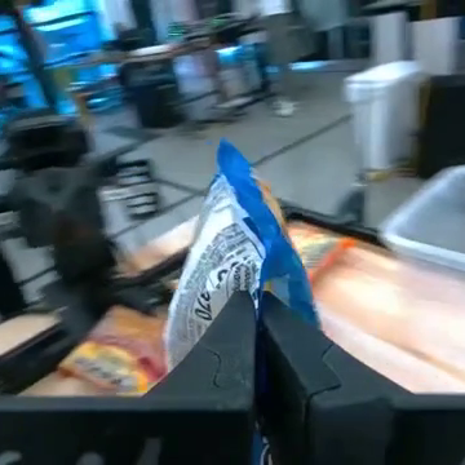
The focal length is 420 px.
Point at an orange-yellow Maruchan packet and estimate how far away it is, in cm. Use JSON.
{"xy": [118, 361], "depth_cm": 49.4}
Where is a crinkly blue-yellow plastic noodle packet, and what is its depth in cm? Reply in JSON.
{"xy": [243, 258], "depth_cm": 11.7}
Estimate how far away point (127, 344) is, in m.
0.511
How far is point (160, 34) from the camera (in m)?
4.736
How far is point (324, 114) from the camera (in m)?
4.256
